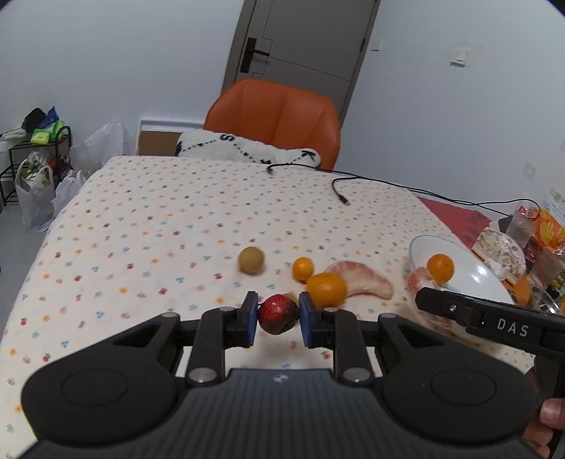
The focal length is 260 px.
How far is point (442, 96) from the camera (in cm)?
95.2
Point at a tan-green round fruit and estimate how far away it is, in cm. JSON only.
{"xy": [251, 260], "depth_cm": 25.5}
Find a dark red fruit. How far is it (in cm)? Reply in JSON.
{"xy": [277, 313], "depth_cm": 13.5}
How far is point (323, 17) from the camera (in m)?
1.246
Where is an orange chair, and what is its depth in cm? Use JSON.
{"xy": [279, 120], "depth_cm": 89.7}
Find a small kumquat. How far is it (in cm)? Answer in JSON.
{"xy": [303, 268], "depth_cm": 26.5}
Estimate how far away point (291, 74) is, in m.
1.464
